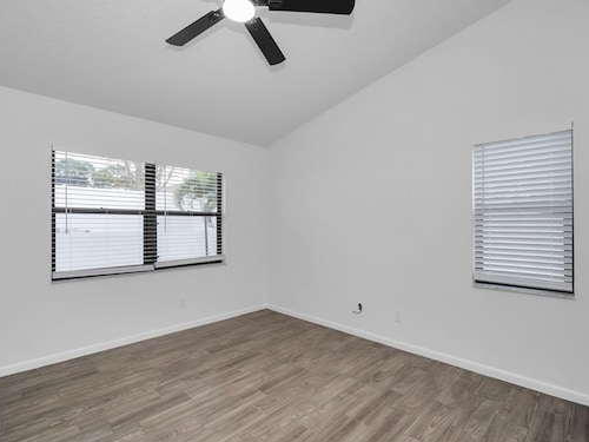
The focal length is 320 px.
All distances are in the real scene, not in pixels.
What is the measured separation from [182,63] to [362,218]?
2423 mm

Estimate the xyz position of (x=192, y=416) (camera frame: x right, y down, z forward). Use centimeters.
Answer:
(-71, 137, 216)

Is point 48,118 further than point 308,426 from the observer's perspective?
Yes

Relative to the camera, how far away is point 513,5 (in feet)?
9.02

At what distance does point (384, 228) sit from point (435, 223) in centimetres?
55

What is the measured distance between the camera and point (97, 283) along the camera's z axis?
10.7 feet

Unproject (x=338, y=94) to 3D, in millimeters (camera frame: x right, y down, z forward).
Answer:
(521, -1483, 3827)

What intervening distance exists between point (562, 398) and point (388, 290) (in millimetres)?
1595

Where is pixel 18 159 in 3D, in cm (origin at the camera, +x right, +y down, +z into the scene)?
(-247, -54, 283)

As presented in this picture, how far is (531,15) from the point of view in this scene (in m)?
2.66

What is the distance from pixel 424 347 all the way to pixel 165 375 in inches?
98.2

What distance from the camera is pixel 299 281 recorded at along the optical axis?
4.48 meters

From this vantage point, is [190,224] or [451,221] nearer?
[451,221]

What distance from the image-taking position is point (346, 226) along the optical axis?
390cm

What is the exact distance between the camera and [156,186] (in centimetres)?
376

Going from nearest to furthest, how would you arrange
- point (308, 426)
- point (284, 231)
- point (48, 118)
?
point (308, 426), point (48, 118), point (284, 231)

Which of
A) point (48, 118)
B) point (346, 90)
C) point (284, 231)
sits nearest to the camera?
point (48, 118)

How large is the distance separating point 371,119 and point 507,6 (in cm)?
145

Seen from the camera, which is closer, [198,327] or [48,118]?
[48,118]

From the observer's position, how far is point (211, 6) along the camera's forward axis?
7.84 feet

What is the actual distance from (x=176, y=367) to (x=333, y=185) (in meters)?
2.69

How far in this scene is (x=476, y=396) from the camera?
95.4 inches

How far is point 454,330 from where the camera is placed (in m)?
2.99
